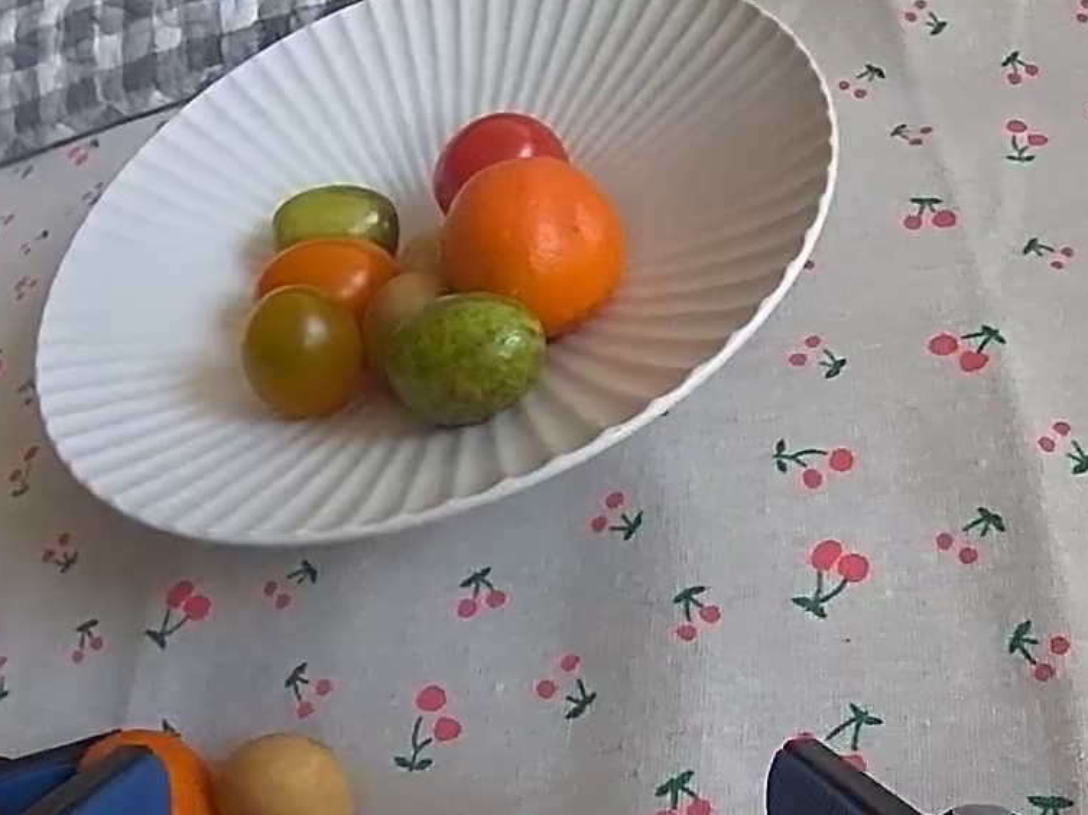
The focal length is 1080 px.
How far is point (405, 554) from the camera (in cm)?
24.7
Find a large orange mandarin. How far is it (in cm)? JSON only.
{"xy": [529, 227], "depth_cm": 22.7}
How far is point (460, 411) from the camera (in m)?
0.223
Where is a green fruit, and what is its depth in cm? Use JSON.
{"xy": [465, 357], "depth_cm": 21.6}
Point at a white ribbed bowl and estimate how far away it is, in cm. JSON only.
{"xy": [674, 90], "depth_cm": 26.9}
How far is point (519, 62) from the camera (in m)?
0.304
